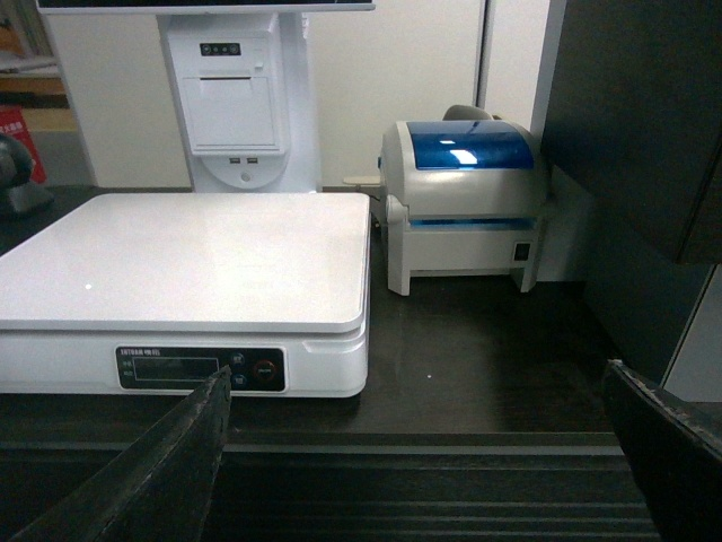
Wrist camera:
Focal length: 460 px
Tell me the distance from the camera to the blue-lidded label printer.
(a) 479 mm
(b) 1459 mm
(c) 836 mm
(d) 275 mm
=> a
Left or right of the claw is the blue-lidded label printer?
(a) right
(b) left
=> a
